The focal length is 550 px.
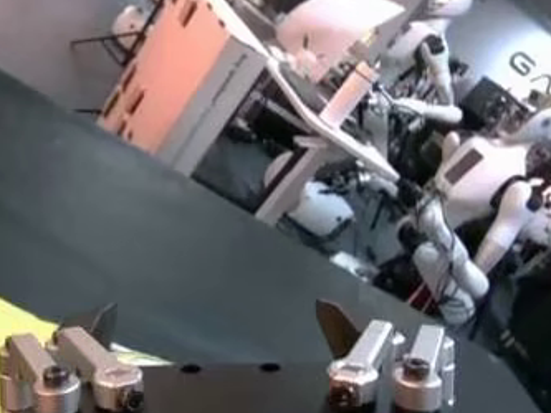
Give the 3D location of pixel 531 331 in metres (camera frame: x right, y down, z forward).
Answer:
(1.404, 0.688, 3.265)

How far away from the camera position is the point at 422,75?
2.978 metres

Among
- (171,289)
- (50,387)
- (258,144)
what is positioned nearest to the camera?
(50,387)

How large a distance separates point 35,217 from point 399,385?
0.330 metres

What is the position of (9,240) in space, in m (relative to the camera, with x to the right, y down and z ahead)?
(-0.191, 0.025, 0.369)

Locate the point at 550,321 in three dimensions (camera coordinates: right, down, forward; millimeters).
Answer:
(1463, 616, 3185)

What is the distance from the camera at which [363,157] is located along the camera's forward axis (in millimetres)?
1557

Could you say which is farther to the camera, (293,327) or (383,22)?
(383,22)

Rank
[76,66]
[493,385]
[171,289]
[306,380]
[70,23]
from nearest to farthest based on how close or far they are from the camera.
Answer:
[306,380]
[171,289]
[493,385]
[76,66]
[70,23]

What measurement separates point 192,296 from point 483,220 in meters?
1.833

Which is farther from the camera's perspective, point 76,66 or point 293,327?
point 76,66

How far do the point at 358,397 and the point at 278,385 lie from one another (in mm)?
24

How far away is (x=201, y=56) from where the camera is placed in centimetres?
127.6

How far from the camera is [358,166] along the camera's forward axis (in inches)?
97.95

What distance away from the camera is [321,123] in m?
1.484

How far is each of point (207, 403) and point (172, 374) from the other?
2.2cm

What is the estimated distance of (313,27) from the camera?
2686mm

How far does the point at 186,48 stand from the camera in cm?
139.1

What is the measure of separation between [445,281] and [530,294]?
1.489 meters

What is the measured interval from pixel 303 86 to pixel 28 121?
1334 mm

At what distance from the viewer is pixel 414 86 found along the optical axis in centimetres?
302.1

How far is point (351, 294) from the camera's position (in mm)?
711
